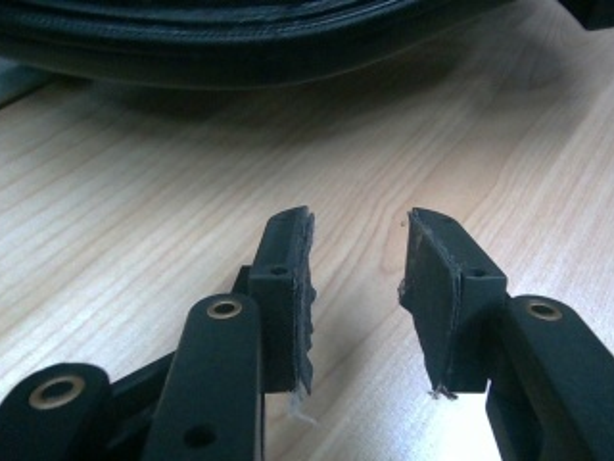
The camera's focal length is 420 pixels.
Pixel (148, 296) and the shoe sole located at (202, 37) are 0.08 metres apart.
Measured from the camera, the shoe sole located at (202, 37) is 0.12 metres away.
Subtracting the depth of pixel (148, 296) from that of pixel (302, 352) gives -0.05 metres.
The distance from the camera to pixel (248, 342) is 0.06 metres.
